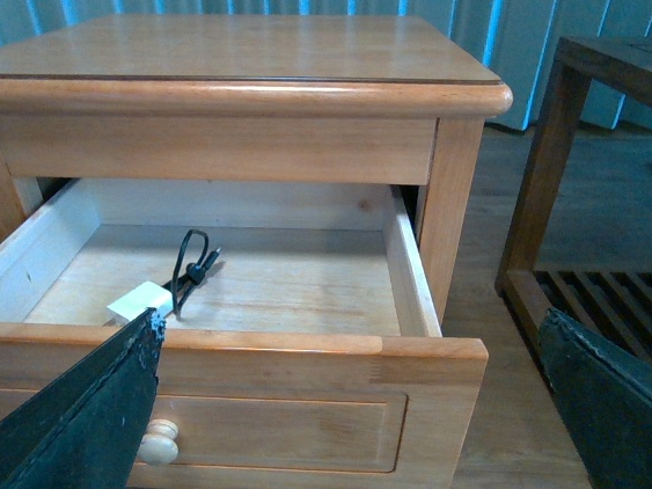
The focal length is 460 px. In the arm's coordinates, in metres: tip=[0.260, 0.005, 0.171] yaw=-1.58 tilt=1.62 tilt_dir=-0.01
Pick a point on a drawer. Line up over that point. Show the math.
Drawer: at (312, 373)
Going straight down, the gripper lands: below the image
Gap right in the image ≈ -0.007 m
Gap up in the image ≈ 0.106 m
Image right, in the arm's axes = (cos(yaw), sin(yaw)) = (cos(-1.58), sin(-1.58)) = (-0.009, -1.000)
Image up, in the arm's axes = (-sin(yaw), cos(yaw)) = (1.000, -0.009)
Move = gap right · image right + gap up · image up = -0.007 · (-0.009, -1.000) + 0.106 · (1.000, -0.009) = (0.106, 0.006) m
Goal = tip + move = (0.260, 0.005) + (0.106, 0.006) = (0.366, 0.011) m
Distance to move = √(0.106² + 0.006²) = 0.106 m
Already lined up (within 0.02 m)? 0.106 ≥ 0.02, so no
